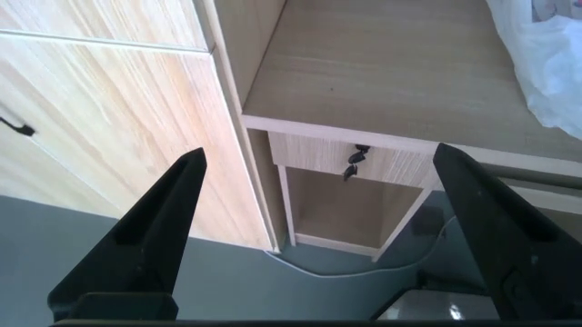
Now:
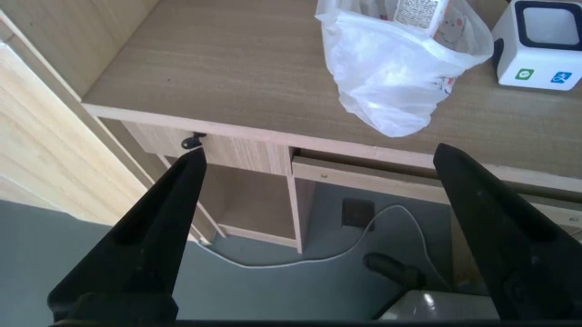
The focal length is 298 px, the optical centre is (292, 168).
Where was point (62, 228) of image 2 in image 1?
hidden
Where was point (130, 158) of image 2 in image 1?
[254, 170]
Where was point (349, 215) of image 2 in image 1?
[419, 223]
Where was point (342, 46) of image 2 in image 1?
[562, 57]
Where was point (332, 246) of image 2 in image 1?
[406, 254]
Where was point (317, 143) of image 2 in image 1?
[517, 159]
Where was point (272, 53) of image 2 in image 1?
[432, 61]
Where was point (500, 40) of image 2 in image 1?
out of view
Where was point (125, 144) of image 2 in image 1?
[256, 156]
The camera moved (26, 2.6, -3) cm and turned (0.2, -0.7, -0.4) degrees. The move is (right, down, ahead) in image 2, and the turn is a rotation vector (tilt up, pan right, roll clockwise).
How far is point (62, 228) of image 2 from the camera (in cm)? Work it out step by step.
Match in image 1: hidden, so can't triangulate
Depth by eye ~ 114.0 cm
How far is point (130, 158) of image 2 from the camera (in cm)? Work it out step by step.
Match in image 1: (254, 170)
Lens distortion: small
Without the rotation = (254, 170) rotated by (-0.2, 0.7, 0.4) degrees = (258, 171)
Parallax in x = 258 - 130 = 128 px
Pixels from centre = 258 - 292 = -34 px
Depth = (focal length * move right - pixels from centre * move ahead) / parallax = (298 * 26 - (-34) * (-3)) / 128 = (7748 - 102) / 128 = 7646 / 128 = 59.7 cm
